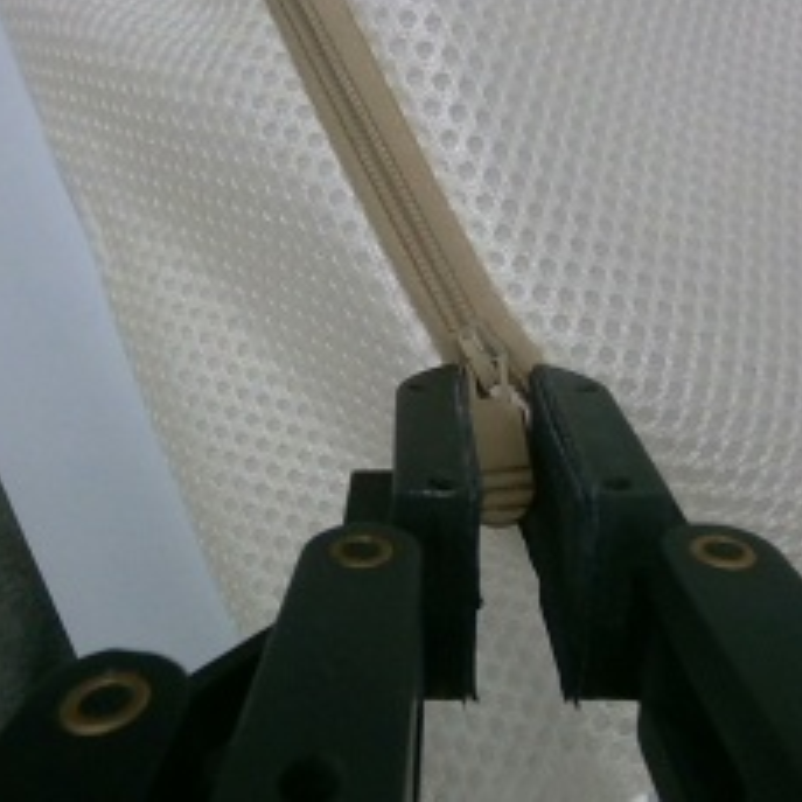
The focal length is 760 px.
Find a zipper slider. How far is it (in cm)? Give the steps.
Position in the image: (499, 408)
Opposite edges: (487, 338), (512, 522)
Apparent size = √((512 − 487)² + (522 − 338)²) = 186 px
Actual size ≈ 2.4 cm
Depth = focal length × actual size ÷ apparent size = 760 × 2.4 ÷ 186 = 9.8 cm
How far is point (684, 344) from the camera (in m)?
0.11
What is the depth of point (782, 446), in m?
0.12
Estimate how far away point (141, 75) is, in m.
0.13
